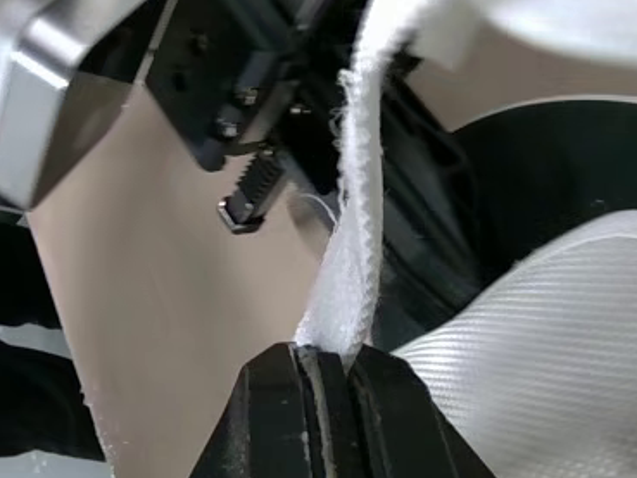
- Estimate how far from the lens the spot at (240, 266) is. Give it in centimeters. Digits only.
= 23.2
- In this picture, how far from the camera is the spot at (213, 61) (centimeters)? Digits only.
= 13.8
- camera to the spot at (627, 137) distance pls
Give it in centimeters. Digits only.
= 14.3
- Estimate the distance from the camera to the spot at (138, 49). Give it in centimeters. Digits only.
= 13.1
